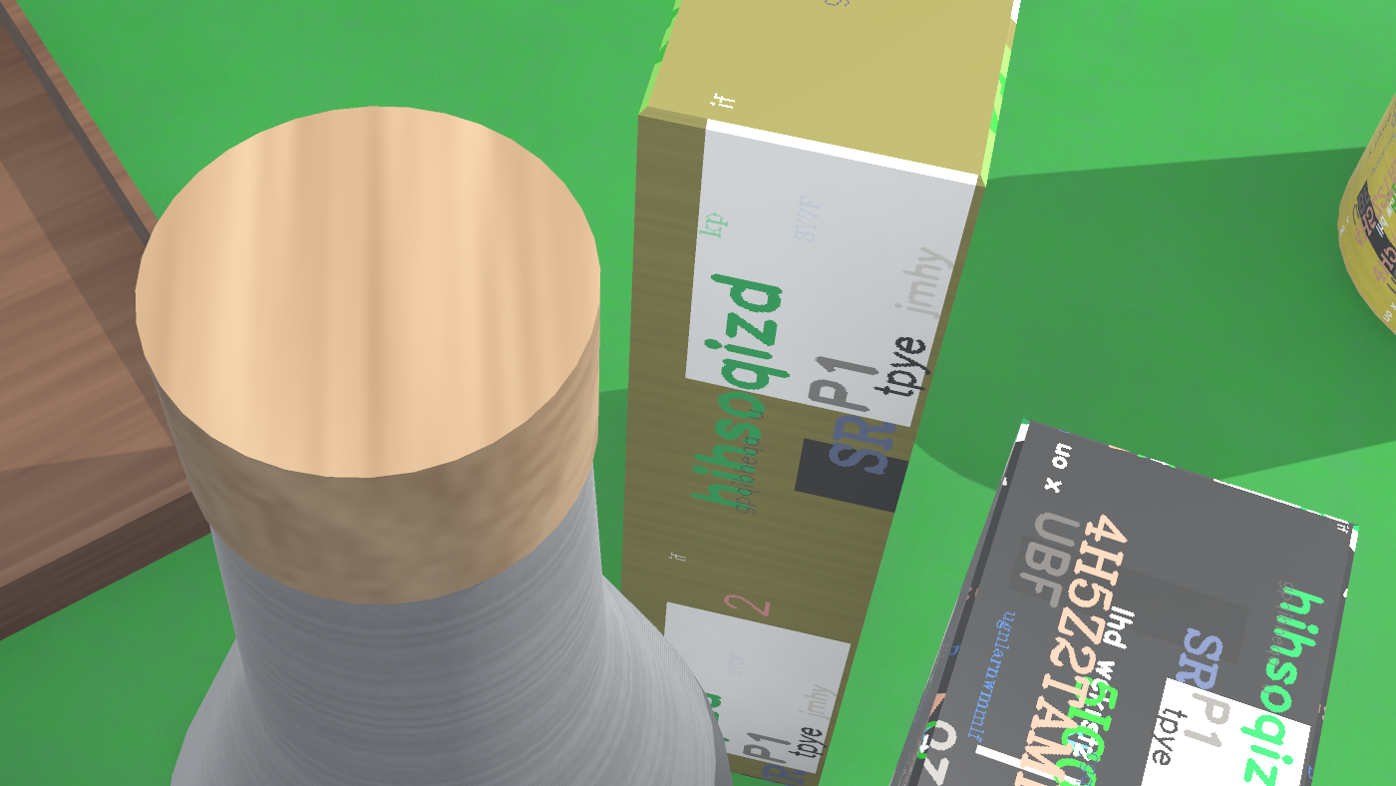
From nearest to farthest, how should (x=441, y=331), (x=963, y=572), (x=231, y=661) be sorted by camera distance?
1. (x=441, y=331)
2. (x=231, y=661)
3. (x=963, y=572)

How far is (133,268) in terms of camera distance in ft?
1.319

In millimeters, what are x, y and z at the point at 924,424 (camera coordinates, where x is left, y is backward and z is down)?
(-47, -394, 7)

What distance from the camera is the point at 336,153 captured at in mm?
129

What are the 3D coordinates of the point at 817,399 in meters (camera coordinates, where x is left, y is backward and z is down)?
(-0.015, -0.242, 0.001)

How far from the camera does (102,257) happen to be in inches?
15.88

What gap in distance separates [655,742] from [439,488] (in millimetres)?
68

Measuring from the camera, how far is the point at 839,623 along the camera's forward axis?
0.956 feet

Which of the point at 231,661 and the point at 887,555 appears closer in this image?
the point at 231,661

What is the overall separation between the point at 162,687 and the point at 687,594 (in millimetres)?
117

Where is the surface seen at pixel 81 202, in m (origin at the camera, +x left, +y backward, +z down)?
(0.134, -0.411, -0.041)

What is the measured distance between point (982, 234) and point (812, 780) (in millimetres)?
139

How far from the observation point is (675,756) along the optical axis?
184 millimetres

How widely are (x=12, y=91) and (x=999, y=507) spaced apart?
1.010 feet

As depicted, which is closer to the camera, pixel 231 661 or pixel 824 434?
pixel 231 661

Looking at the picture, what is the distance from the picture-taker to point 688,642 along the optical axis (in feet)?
1.013

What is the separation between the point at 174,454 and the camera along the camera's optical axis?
14.87 inches

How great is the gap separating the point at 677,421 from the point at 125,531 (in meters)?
0.147

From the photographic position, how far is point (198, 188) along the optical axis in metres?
0.126

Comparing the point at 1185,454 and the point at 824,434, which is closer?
the point at 824,434

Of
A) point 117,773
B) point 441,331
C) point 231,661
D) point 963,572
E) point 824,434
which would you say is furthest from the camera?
point 963,572

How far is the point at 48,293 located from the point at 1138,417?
231 mm

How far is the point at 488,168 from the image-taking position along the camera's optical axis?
12.9cm
